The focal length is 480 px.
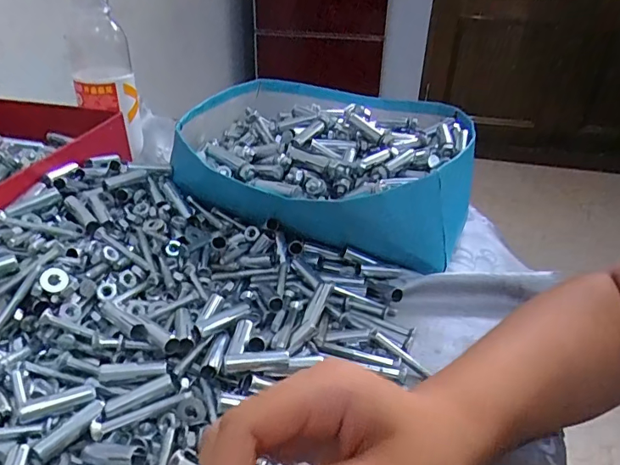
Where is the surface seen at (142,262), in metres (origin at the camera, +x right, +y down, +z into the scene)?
(-0.126, 0.023, 0.361)

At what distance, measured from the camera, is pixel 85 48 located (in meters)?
0.540

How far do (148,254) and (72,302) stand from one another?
66mm

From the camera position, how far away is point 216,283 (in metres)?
0.374

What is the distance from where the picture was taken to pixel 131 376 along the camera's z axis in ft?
0.947

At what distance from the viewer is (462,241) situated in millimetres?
466

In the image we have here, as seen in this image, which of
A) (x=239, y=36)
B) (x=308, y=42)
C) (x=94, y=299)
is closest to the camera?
(x=94, y=299)

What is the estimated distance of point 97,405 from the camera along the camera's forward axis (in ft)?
0.904

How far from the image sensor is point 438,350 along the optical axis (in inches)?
13.45

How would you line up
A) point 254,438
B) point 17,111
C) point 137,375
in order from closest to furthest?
point 254,438, point 137,375, point 17,111

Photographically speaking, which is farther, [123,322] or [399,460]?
[123,322]

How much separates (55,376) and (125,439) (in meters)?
0.066

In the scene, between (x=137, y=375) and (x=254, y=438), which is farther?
(x=137, y=375)

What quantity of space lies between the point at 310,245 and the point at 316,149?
0.082m

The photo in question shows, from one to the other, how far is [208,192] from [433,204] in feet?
0.638

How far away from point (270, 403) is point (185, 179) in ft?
1.000

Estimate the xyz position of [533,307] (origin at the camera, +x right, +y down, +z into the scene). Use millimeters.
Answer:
(150, 50, 320)

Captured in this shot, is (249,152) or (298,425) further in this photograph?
(249,152)

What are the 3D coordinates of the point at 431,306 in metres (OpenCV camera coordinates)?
(0.096, 0.059, 0.380)

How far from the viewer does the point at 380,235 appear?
0.391 metres

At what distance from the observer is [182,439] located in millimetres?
264

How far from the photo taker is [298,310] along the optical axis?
1.148 feet

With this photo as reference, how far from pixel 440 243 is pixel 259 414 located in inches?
11.23
